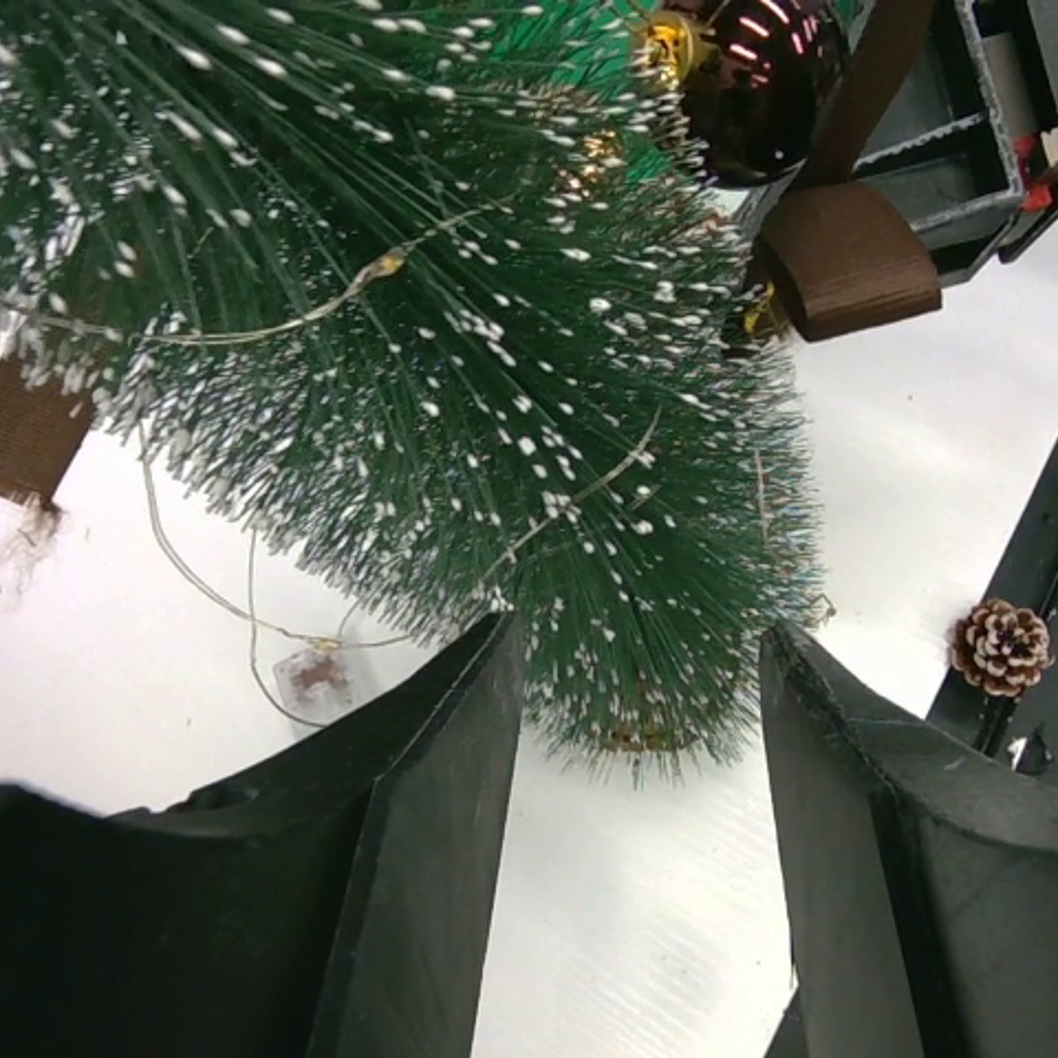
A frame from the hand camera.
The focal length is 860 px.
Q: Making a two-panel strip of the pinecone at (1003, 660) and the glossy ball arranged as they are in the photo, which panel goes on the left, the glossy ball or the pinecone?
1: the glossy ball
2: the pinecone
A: 1
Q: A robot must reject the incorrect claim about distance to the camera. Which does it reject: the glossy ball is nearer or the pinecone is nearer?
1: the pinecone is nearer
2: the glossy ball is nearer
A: 1
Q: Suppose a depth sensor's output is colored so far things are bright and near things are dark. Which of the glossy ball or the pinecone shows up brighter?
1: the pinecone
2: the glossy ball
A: 1
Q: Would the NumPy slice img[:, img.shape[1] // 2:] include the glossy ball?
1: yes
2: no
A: 1
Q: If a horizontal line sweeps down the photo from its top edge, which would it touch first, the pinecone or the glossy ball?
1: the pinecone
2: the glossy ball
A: 2
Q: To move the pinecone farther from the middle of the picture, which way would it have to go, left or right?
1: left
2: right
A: 2
